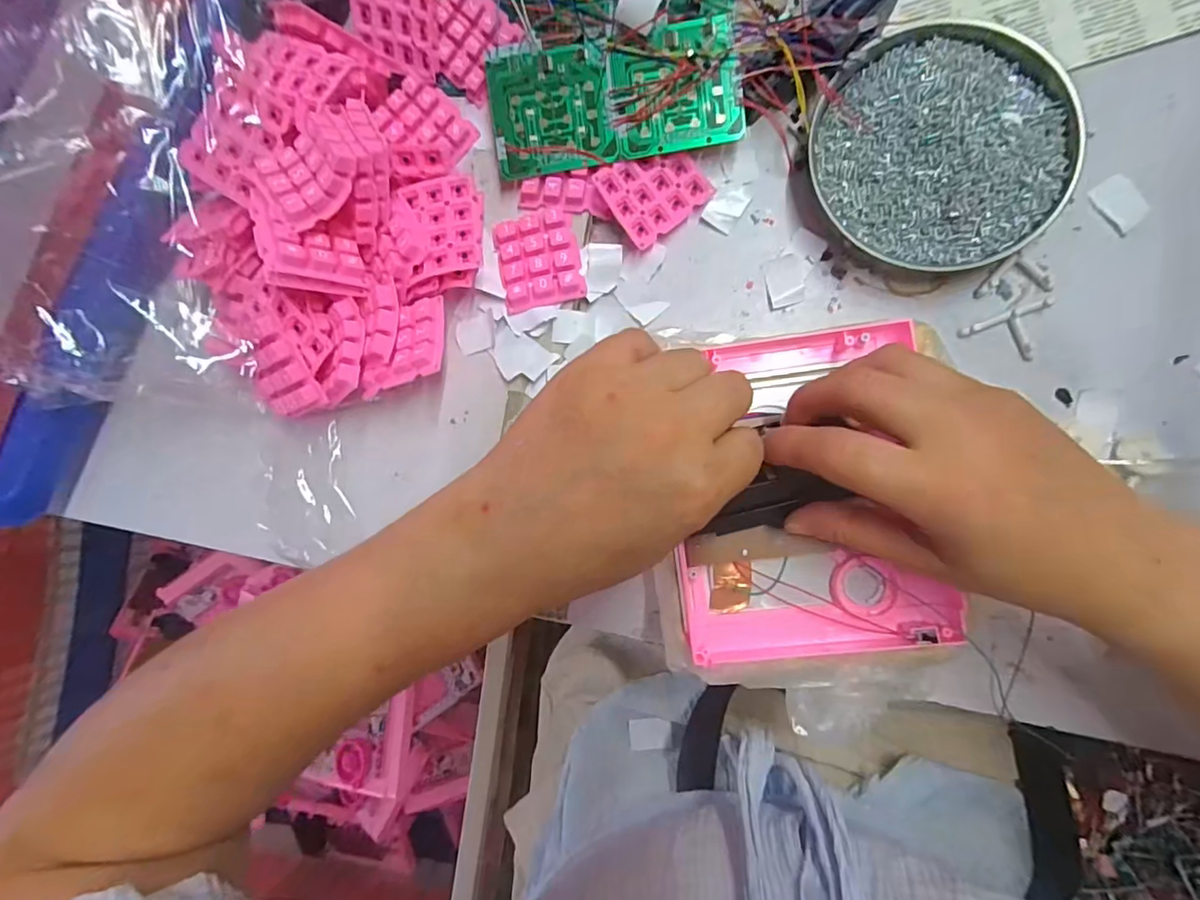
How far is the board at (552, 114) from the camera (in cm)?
31.9
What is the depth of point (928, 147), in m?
0.291
